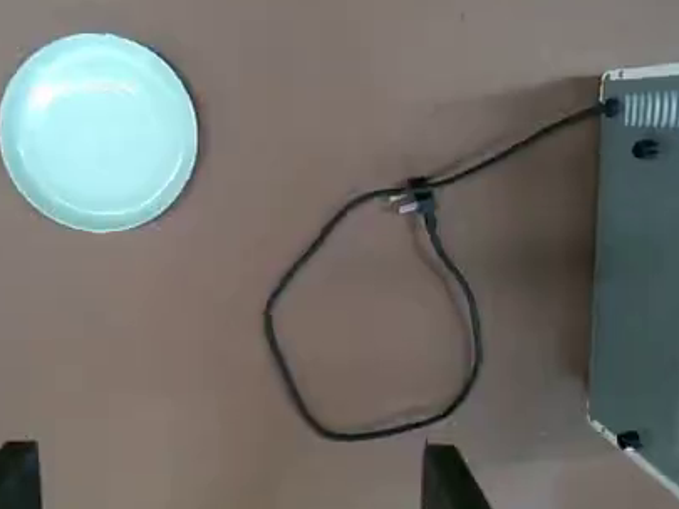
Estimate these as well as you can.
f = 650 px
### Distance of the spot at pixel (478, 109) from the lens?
661 millimeters.

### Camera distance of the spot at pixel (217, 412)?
687 millimeters.

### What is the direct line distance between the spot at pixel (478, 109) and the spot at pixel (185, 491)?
509 millimeters.

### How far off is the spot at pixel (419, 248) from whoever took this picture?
683 millimeters.

